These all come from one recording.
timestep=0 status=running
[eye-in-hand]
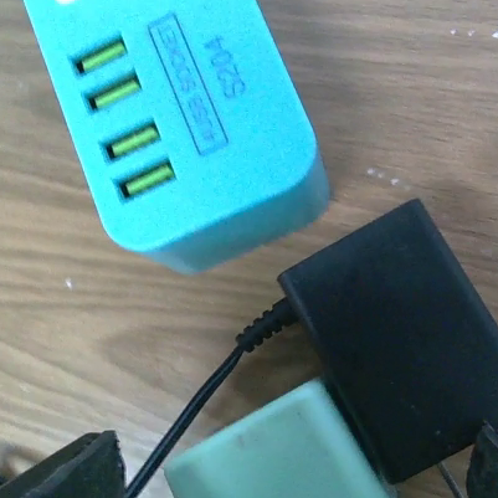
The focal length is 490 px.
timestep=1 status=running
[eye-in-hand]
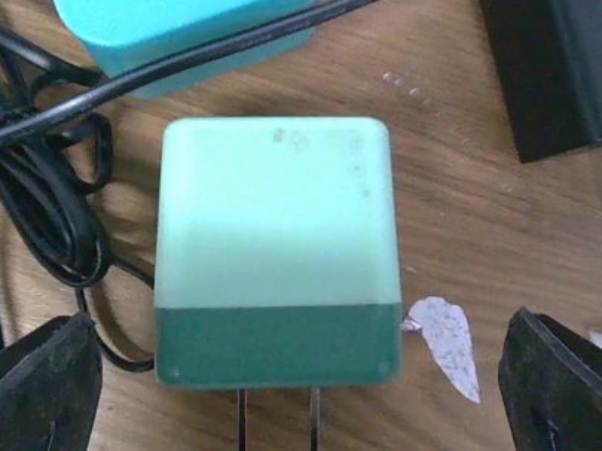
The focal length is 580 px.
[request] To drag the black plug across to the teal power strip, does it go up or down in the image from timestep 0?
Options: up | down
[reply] up
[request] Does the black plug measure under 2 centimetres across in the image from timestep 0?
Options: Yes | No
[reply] No
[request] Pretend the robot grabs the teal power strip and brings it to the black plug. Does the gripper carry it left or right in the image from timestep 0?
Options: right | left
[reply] right
